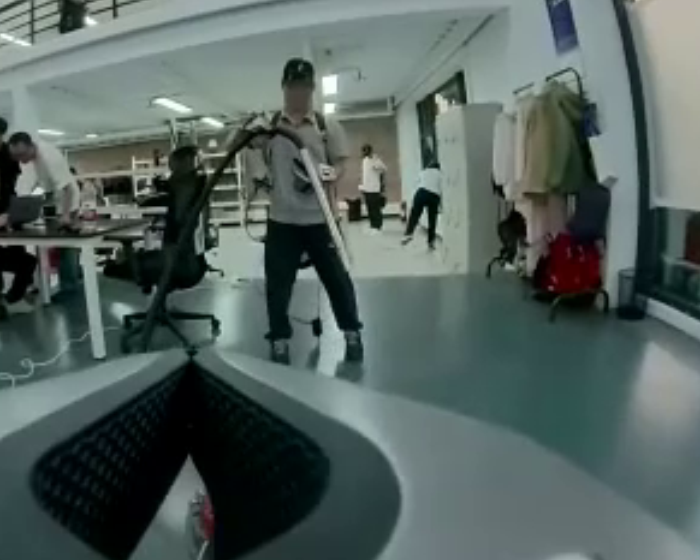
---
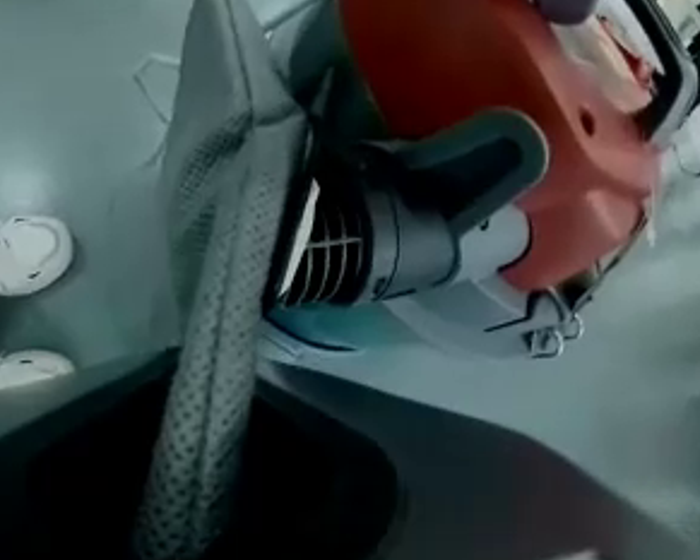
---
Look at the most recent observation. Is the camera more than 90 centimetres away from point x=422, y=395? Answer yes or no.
No
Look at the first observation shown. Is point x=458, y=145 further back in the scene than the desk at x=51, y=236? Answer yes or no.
Yes
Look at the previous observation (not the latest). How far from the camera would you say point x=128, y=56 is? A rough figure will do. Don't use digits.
Two hundred fifty-one centimetres
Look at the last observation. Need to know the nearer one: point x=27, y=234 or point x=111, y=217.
Point x=27, y=234
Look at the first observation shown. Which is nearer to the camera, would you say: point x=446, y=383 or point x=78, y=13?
Point x=446, y=383
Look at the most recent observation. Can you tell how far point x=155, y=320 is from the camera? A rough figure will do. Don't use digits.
Forty-two centimetres
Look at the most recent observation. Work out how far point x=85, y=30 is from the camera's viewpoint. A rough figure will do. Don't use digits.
Thirty-eight centimetres
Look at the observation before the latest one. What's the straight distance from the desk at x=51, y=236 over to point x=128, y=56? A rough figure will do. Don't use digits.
Two hundred twenty-four centimetres
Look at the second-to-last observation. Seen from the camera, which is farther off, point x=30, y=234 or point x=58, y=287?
Point x=58, y=287
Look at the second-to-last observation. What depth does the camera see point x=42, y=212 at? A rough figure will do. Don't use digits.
One hundred sixty-seven centimetres
